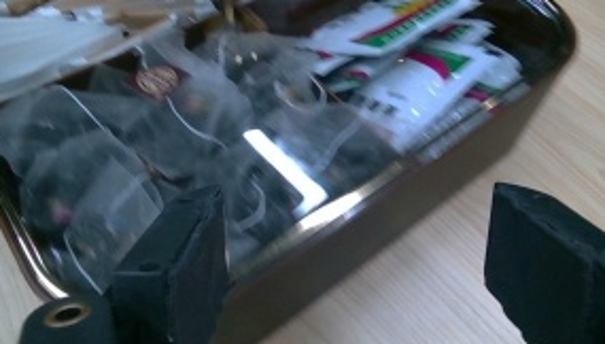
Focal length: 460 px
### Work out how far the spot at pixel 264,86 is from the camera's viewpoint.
19.3 cm.

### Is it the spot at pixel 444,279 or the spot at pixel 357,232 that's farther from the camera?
The spot at pixel 444,279.

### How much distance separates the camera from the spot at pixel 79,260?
14.5 cm.

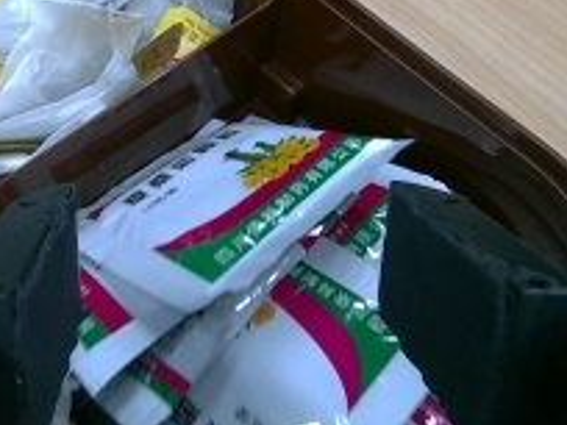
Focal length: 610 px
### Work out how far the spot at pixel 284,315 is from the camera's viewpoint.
15.2 cm.

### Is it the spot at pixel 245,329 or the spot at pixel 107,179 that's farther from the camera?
The spot at pixel 107,179.

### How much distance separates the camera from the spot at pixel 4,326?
6.5 cm.

